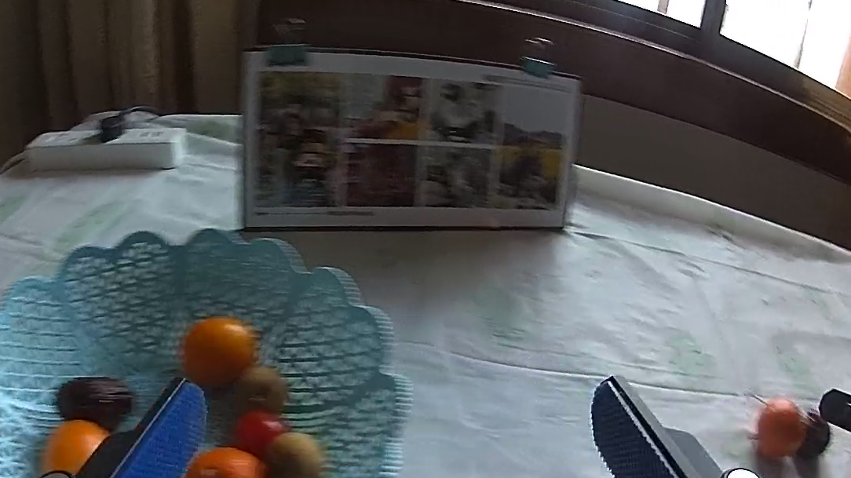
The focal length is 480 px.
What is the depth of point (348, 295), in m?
0.241
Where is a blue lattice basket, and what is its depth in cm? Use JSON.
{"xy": [126, 275], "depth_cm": 25.2}
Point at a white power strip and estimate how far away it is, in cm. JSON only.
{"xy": [110, 148], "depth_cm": 43.1}
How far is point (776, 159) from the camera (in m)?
0.696
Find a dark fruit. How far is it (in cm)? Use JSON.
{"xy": [96, 399], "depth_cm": 18.1}
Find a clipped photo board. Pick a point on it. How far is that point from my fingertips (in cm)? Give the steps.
Where the fingertips would meet: pixel (393, 373), depth ≈ 13.1 cm
Clipped photo board: pixel (412, 142), depth ≈ 38.5 cm
Ahead = object depth - fingertip depth = 38.5 - 13.1 = 25.4 cm
Right of the fingertips ≈ 1.5 cm
Down from the fingertips ≈ -12.0 cm
Distance = √(ahead² + right² + down²) = √(25.4² + 1.5² + (-12.0)²) = 28.1 cm
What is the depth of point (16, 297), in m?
0.200
